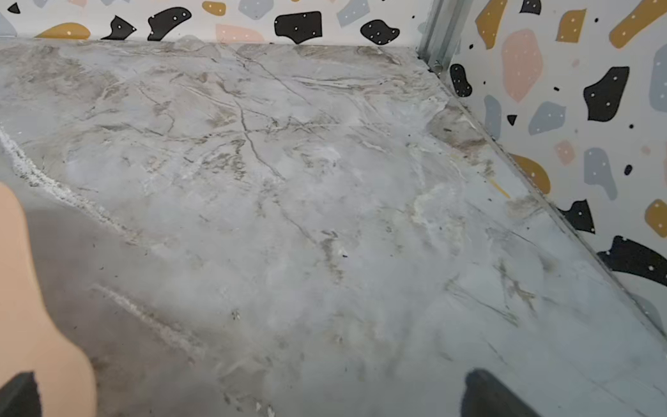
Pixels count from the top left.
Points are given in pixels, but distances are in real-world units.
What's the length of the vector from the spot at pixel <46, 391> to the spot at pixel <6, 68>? 32.1 centimeters
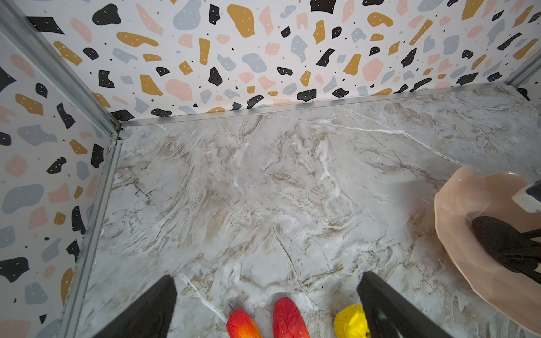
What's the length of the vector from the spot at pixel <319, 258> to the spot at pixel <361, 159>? 23.7 centimeters
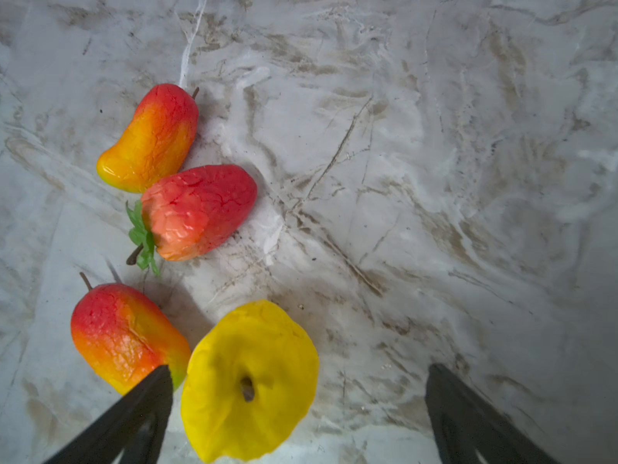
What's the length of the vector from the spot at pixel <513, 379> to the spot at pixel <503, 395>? 1.1 centimeters
